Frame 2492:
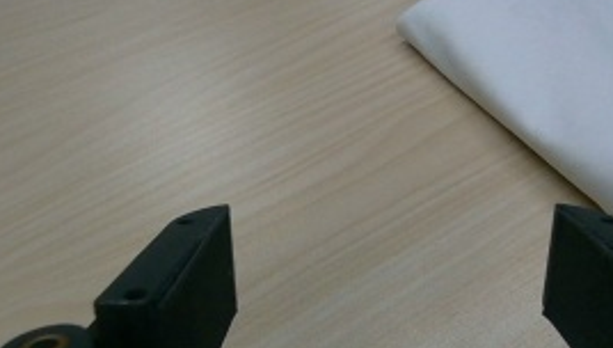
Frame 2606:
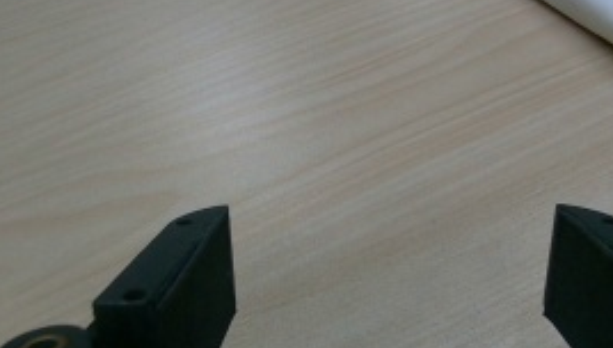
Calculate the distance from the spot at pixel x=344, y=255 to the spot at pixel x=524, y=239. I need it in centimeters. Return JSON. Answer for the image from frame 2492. {"result_cm": 6.4}
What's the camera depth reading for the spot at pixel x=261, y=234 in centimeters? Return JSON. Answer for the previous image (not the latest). {"result_cm": 18.9}
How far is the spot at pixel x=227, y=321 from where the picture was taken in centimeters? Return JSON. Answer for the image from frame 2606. {"result_cm": 10.9}
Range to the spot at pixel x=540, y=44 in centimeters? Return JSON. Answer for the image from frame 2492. {"result_cm": 20.8}
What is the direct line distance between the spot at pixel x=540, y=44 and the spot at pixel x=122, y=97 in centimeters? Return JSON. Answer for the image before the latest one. {"result_cm": 20.8}
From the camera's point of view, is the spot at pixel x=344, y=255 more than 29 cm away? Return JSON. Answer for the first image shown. {"result": false}
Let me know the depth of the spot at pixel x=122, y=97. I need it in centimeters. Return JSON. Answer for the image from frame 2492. {"result_cm": 27.1}
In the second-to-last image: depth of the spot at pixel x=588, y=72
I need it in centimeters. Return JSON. {"result_cm": 19.1}
